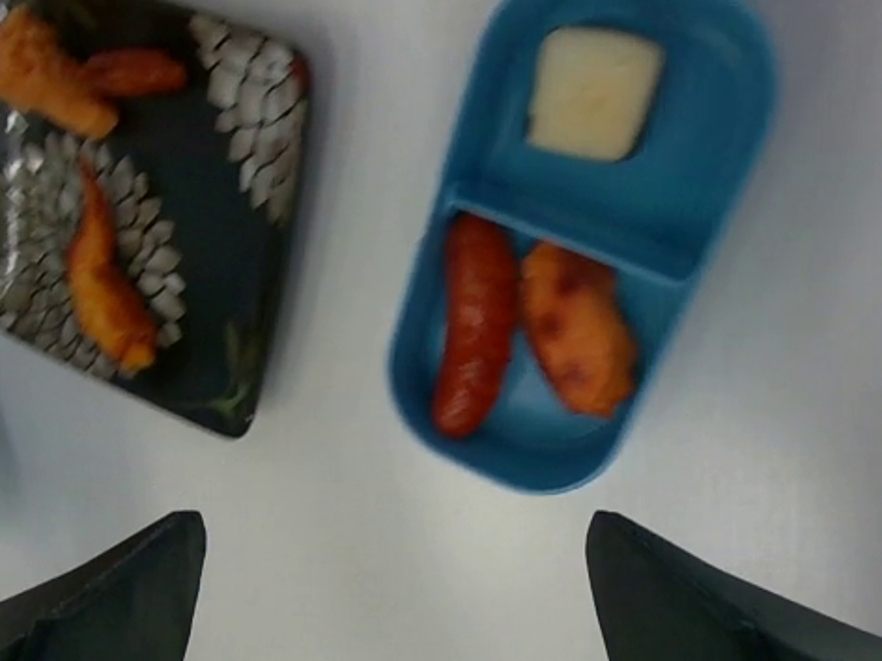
The beige block at <595, 90> stays put; if you carried the lunch box at <423, 374> there, would you move it right or left across the image? Answer: Right.
Is the beige block at <595, 90> slimmer than 30 millimetres? Answer: No.
The lunch box at <423, 374> stays where it is. Does the beige block at <595, 90> need to move up or down in the image to get there? Answer: Down.
Is the red sausage at <473, 322> located up or down from the beige block at <595, 90>, as seen in the picture? Answer: Down.
